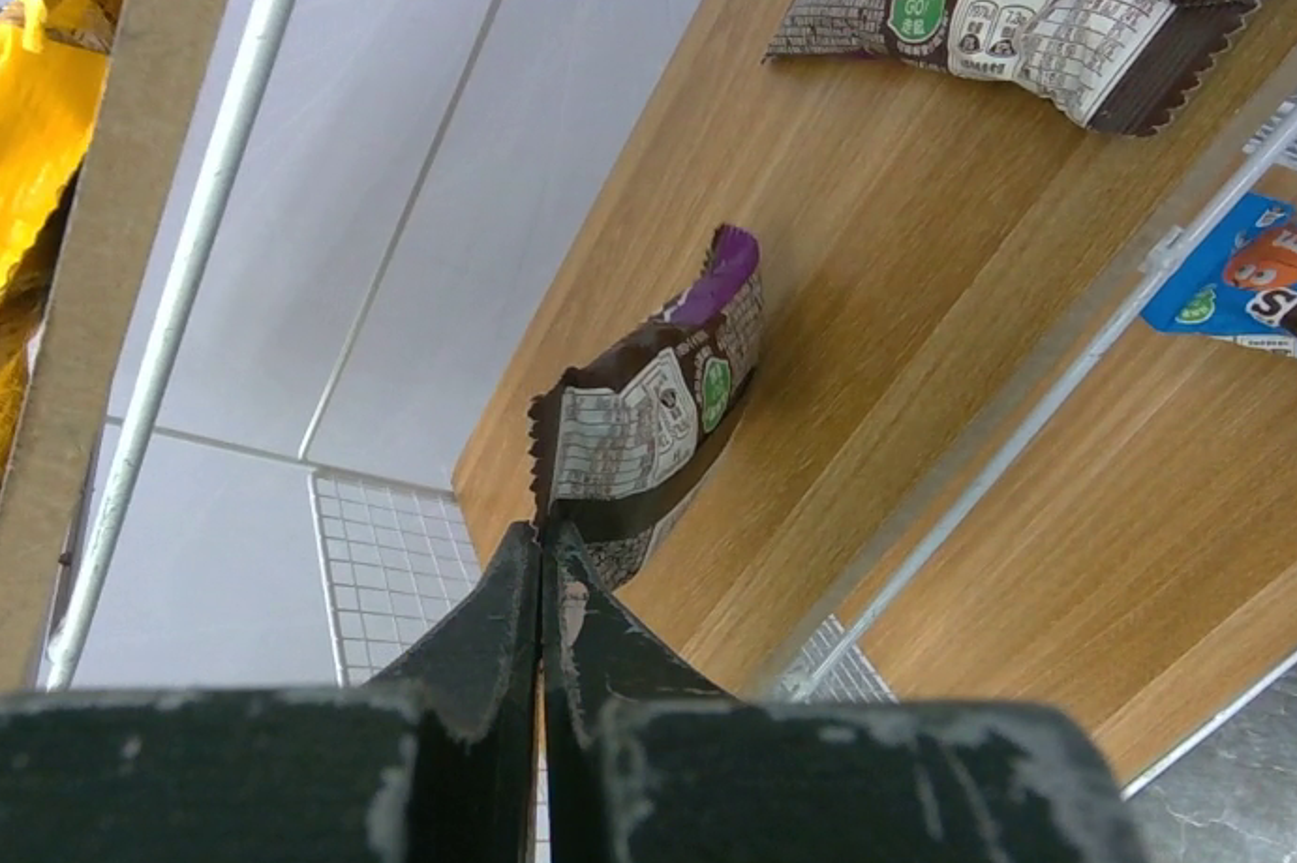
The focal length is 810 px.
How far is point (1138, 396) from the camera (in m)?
0.357
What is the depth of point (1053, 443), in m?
0.383
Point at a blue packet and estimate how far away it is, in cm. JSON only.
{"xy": [1251, 291], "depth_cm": 30.7}
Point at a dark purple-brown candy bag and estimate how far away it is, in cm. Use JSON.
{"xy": [631, 423], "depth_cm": 14.9}
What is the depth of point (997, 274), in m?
0.171
